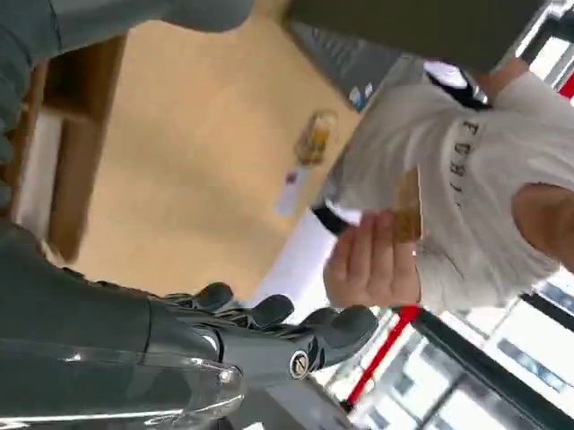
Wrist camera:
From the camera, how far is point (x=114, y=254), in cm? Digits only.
44.8

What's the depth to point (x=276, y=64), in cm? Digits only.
47.1

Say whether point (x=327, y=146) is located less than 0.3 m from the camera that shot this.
No.

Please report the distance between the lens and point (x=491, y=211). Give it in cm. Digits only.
73.3

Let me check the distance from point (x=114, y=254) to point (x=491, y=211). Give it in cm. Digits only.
65.1

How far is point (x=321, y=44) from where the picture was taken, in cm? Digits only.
48.8

